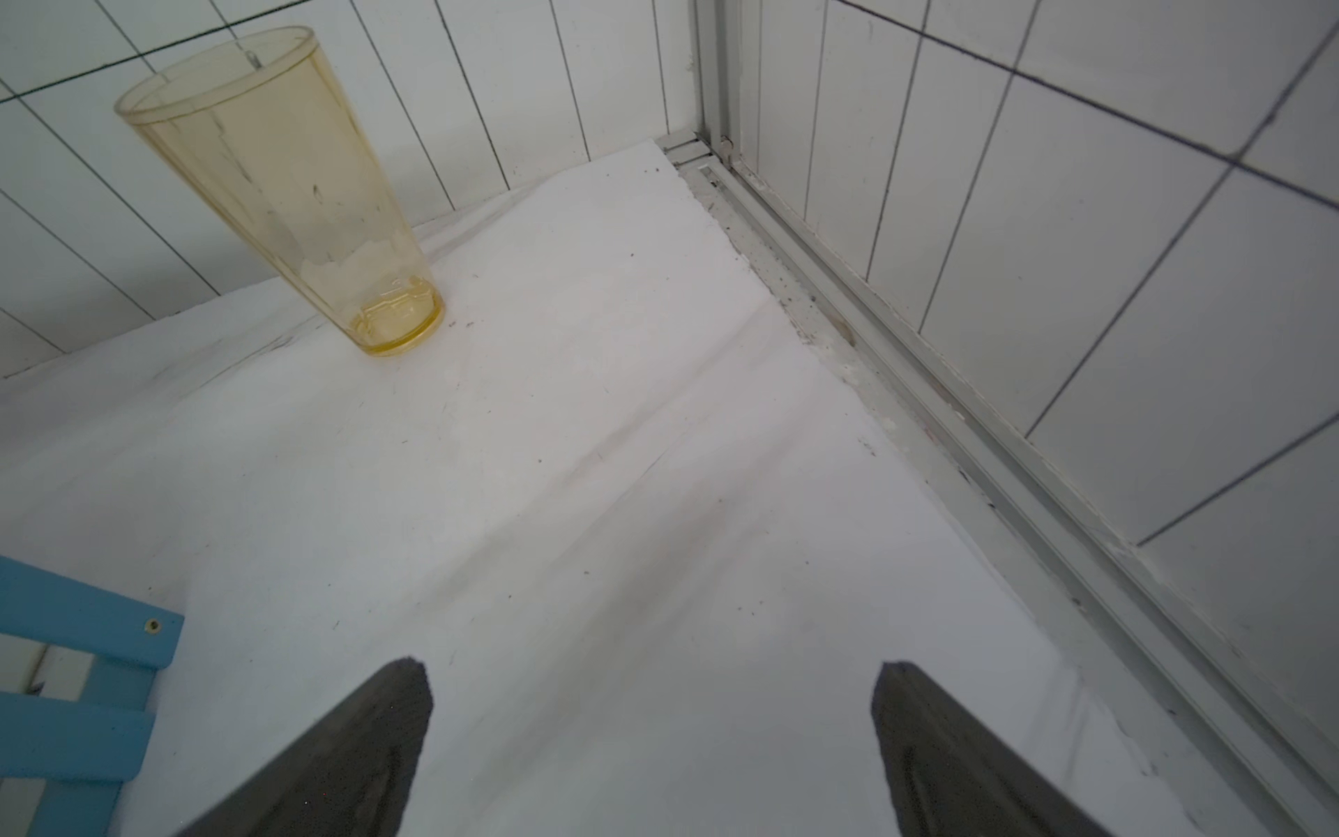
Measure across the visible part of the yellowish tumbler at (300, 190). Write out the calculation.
True size ~ 7.5 cm
Edges: (248, 244), (360, 130)
Size in the image = sqrt((360 - 248)**2 + (244 - 130)**2) = 160 px
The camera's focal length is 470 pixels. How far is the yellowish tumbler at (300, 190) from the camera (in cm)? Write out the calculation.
Distance from the camera = focal length * true size / size in the image = 470 * 7.5 / 160 = 22.0 cm
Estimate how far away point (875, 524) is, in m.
0.187
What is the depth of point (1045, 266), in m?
0.203
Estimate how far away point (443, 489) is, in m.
0.228
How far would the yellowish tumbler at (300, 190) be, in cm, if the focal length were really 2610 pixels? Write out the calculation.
Distance from the camera = focal length * true size / size in the image = 2610 * 7.5 / 160 = 122.3 cm
